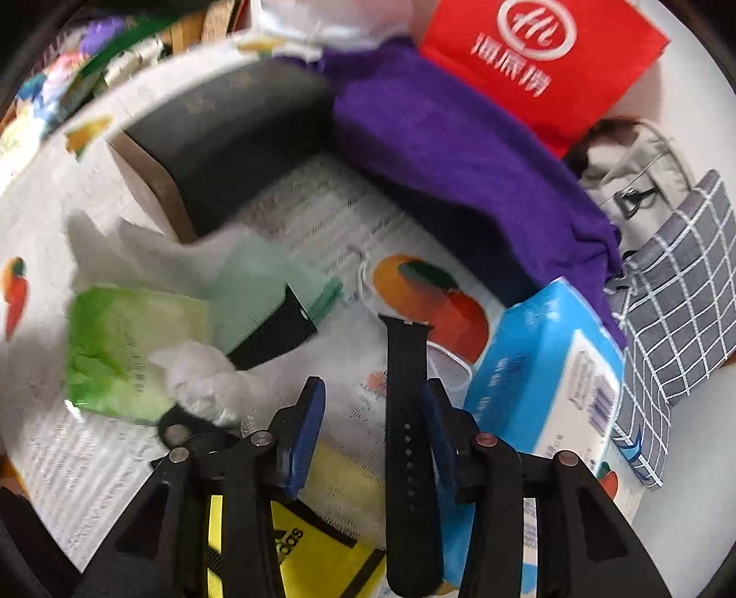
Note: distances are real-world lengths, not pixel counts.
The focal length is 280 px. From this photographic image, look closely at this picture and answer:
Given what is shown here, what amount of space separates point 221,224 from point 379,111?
179mm

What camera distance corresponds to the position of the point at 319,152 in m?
0.175

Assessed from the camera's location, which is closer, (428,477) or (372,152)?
(428,477)

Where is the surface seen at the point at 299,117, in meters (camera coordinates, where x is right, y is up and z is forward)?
(-0.041, 0.108, 0.126)

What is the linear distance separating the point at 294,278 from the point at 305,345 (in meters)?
0.034

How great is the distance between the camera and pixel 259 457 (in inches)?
2.70

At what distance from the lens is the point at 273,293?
0.427 feet

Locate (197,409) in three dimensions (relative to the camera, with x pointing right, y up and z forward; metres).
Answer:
(-0.060, -0.032, 0.079)

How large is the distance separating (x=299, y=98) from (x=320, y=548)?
0.214 m

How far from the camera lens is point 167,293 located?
0.313 ft

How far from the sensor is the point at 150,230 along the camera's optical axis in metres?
0.095

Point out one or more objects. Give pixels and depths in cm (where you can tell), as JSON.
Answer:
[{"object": "clear plastic bag", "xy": [258, 382]}, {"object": "light green packet", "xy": [124, 345]}, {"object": "blue tissue pack", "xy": [548, 359], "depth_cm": 11.2}, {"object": "yellow bag", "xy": [322, 529], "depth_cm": 8.6}, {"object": "dark box", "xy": [230, 138], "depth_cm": 10.0}, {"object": "black watch strap", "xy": [407, 414], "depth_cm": 12.6}]

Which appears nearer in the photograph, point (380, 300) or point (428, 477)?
point (428, 477)

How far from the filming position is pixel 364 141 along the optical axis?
15.6cm

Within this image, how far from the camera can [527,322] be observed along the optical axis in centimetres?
13.7

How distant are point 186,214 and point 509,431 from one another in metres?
0.171

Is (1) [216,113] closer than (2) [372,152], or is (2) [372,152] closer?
(1) [216,113]

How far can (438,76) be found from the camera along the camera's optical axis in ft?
0.778
